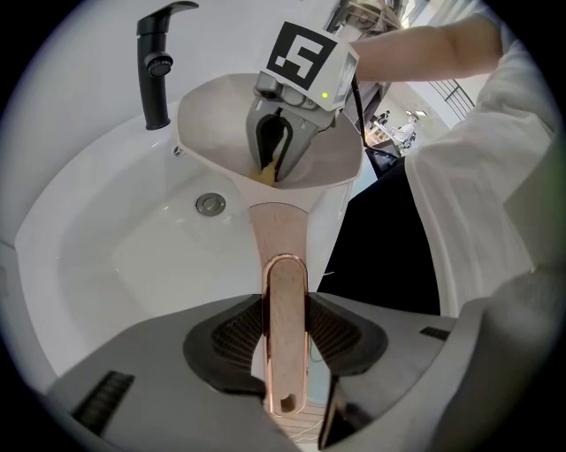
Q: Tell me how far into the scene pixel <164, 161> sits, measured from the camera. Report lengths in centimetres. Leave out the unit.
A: 16.4
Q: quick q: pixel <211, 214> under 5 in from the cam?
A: Nope
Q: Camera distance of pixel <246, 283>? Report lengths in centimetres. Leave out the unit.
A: 21.3
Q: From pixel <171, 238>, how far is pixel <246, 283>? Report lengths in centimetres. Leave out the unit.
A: 15.9
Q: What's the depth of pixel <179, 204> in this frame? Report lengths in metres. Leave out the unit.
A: 0.228
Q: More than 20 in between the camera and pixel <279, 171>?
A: Nope
